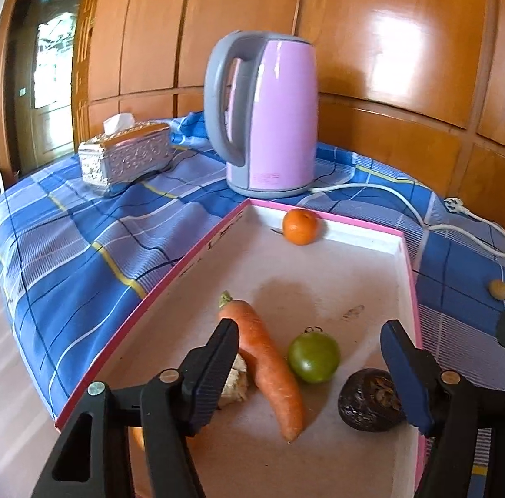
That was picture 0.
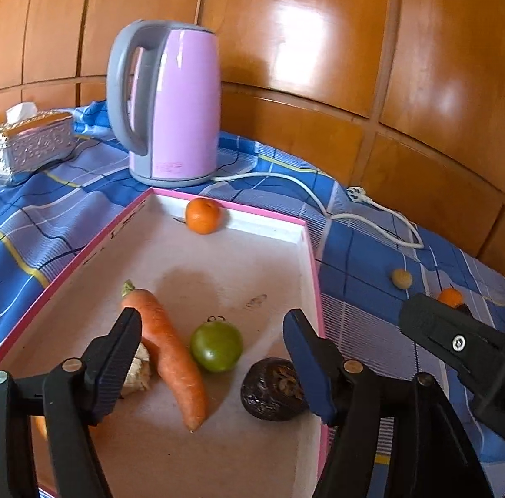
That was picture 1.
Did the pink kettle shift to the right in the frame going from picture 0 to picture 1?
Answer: no
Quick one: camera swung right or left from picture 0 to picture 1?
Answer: right
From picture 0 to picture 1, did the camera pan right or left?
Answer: right
